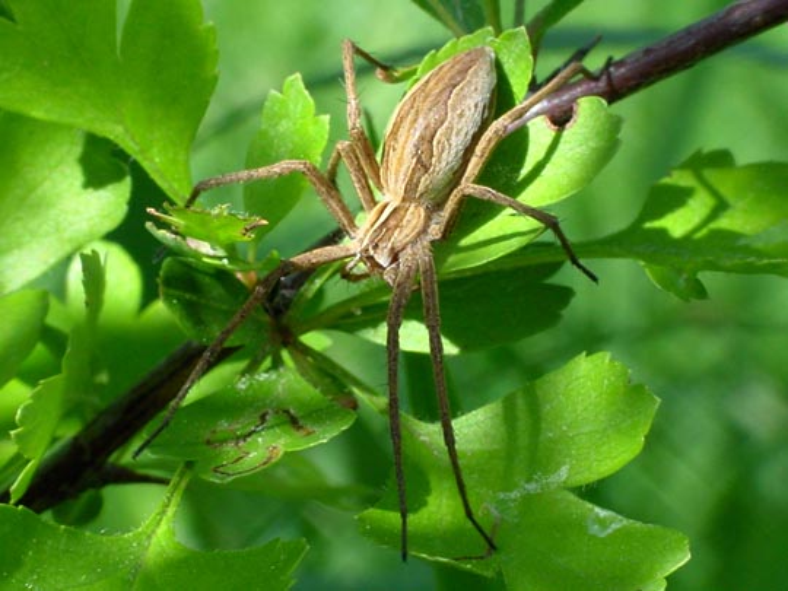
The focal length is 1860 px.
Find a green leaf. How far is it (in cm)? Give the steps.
Pixel: (527, 469)
Edges: (367, 533), (655, 407)
Size in the image = sqrt((655 - 367)**2 + (533 - 407)**2) = 314 px
True size ~ 1.5 cm
Distance from the camera = focal length * true size / size in the image = 1860 * 1.5 / 314 = 8.9 cm
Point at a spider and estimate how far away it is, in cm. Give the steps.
Pixel: (404, 212)
Edges: (404, 558), (457, 54)
Size in the image = sqrt((457 - 404)**2 + (558 - 54)**2) = 507 px
True size ~ 2.9 cm
Distance from the camera = focal length * true size / size in the image = 1860 * 2.9 / 507 = 10.6 cm
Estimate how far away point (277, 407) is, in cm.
9.0
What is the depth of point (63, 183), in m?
0.100
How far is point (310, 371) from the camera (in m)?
0.095
